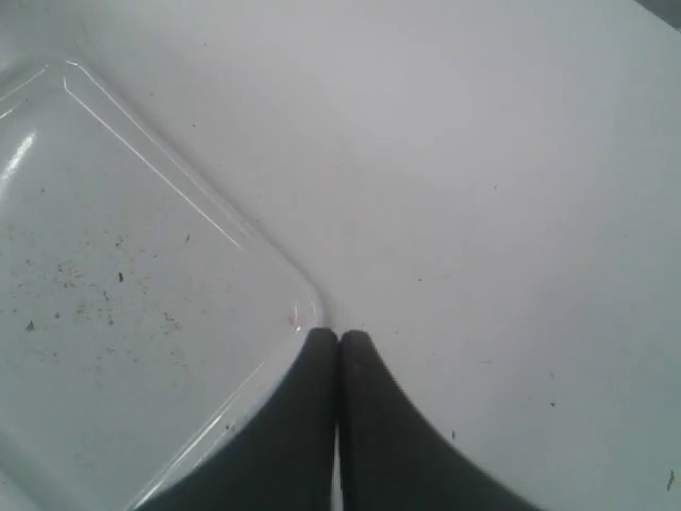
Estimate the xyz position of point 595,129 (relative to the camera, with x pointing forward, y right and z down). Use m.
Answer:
(0.429, 0.208, -0.084)

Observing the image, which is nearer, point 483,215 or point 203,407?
point 203,407

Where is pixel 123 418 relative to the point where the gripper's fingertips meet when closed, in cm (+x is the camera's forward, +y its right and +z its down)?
(19.2, -12.6, 7.8)

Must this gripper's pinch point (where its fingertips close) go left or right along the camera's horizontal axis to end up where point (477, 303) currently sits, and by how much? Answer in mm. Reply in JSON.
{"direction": "right", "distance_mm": 99}

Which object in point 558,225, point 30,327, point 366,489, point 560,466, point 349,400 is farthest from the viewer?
point 558,225

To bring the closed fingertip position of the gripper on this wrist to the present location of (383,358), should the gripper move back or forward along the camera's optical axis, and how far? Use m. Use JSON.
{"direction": "forward", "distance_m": 0.233}

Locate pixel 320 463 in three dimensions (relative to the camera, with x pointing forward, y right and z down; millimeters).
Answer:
(69, -2, 30)

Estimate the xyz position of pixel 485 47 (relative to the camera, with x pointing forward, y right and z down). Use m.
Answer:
(0.425, 0.118, -0.150)

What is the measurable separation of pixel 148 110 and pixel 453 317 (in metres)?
0.254

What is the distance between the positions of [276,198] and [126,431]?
170 millimetres

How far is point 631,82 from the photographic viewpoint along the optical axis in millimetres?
447

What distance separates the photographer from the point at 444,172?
0.393m

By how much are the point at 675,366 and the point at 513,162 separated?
19.5 cm

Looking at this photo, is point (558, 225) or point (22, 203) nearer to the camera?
point (22, 203)

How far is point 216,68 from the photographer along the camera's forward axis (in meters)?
0.374

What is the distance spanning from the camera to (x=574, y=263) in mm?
399

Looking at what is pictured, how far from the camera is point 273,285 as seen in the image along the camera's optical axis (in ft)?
1.137

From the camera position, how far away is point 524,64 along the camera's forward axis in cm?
42.9

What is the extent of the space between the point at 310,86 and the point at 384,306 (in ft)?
0.552

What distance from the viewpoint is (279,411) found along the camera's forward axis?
0.082 meters

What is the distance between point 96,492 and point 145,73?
264mm

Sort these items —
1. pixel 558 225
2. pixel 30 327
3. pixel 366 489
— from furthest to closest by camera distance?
pixel 558 225
pixel 30 327
pixel 366 489

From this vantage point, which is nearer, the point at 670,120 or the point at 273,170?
the point at 273,170

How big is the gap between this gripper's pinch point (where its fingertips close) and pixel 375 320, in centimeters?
24.1

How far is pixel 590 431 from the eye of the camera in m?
0.372

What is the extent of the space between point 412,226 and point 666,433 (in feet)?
0.783

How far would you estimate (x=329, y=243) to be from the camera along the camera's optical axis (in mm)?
363
